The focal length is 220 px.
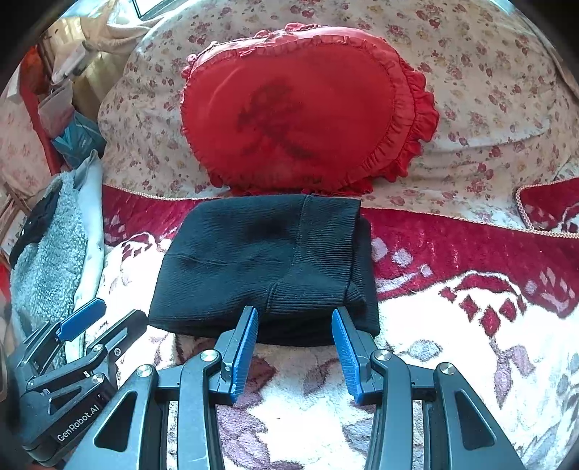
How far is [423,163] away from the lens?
1.041 feet

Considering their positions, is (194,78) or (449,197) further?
(449,197)

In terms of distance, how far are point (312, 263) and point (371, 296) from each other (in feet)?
0.176

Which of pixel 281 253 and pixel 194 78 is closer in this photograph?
pixel 281 253

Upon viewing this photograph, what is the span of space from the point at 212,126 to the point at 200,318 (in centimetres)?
28.8

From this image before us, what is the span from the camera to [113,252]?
35.8cm

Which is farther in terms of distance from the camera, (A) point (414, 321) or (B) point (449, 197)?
(B) point (449, 197)

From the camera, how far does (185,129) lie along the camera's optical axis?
317 mm

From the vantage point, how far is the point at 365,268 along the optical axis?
0.173m

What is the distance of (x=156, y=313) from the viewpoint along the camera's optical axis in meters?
0.173

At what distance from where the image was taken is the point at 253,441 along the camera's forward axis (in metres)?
0.138

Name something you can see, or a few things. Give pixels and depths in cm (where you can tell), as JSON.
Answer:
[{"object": "pants", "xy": [268, 260], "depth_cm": 19.0}, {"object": "fleece", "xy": [47, 260]}]

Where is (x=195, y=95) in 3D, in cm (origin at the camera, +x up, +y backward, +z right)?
(26.2, -26.9, -15.5)

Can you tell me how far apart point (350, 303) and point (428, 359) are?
3.54 inches

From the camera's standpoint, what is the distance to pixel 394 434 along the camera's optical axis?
0.042 meters

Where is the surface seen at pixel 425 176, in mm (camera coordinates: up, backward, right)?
(143, -331, 242)

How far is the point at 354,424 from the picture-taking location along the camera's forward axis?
0.432ft

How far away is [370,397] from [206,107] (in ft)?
1.269
